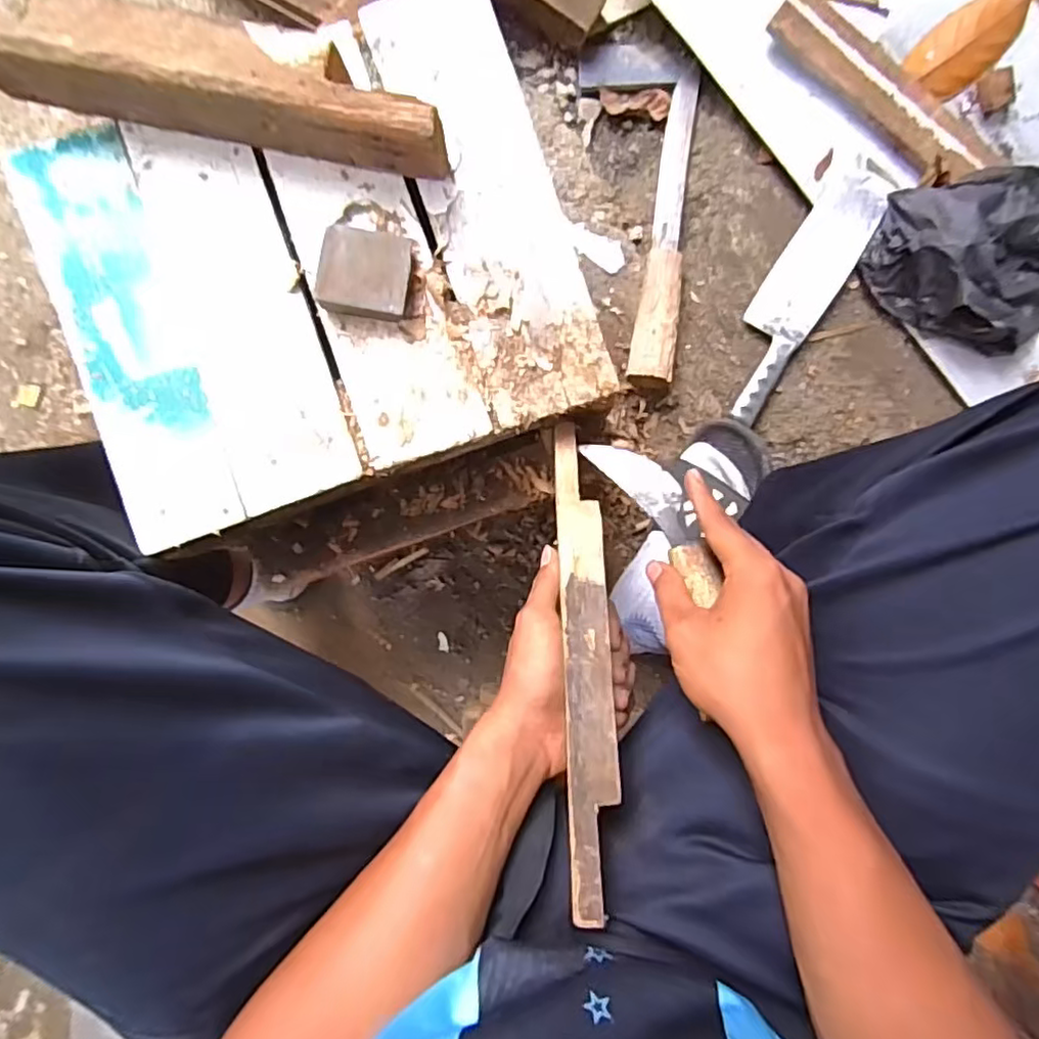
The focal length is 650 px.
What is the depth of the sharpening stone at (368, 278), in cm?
40.7
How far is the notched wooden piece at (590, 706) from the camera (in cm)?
39.4
